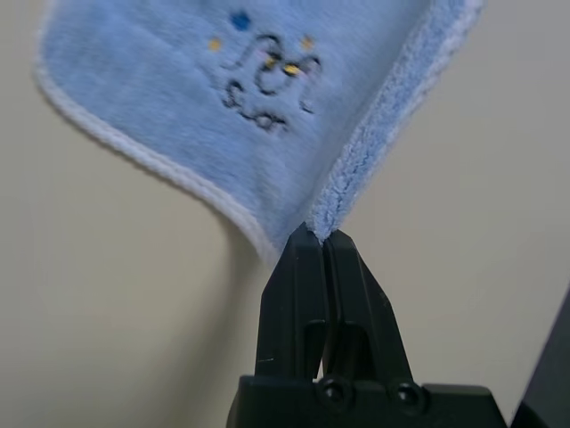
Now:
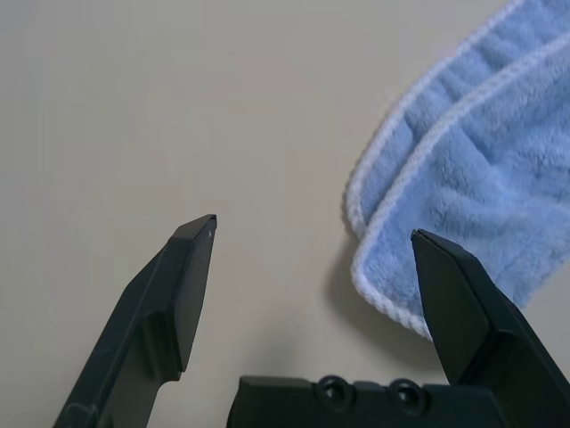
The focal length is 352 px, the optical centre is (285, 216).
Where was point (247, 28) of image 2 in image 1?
out of view
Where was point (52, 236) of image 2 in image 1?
out of view
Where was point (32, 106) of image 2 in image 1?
out of view
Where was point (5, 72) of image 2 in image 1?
out of view
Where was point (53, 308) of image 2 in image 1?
out of view
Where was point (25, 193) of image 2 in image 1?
out of view
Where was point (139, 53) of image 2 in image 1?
out of view
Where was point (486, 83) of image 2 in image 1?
out of view
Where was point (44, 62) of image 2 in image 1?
out of view
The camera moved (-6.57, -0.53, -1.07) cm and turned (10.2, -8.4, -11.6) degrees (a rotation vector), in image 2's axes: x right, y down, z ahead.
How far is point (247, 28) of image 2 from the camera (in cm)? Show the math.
In image 1: out of view, so can't triangulate
Estimated depth: about 22.9 cm
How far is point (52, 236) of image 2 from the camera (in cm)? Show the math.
In image 1: out of view, so can't triangulate
Estimated depth: about 21.8 cm
